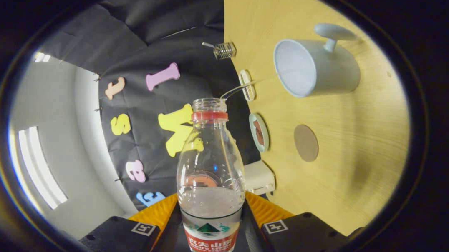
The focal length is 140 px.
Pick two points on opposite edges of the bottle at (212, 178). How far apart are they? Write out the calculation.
Physical size ≈ 5.2 cm
Opposite edges: (176, 180), (243, 177)
Size in the image = sqrt((243 - 176)^2 + (180 - 177)^2) = 67 px
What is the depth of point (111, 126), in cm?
109.1
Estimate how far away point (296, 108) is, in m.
0.254
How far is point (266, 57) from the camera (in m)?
0.293
